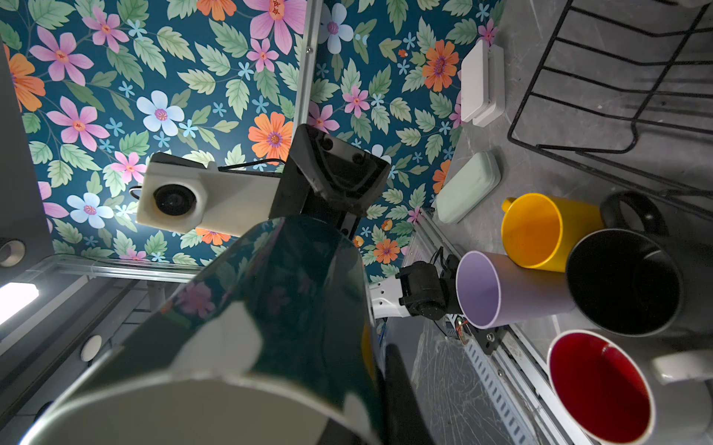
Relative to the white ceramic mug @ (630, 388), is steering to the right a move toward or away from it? toward
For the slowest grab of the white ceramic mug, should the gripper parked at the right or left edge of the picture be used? left
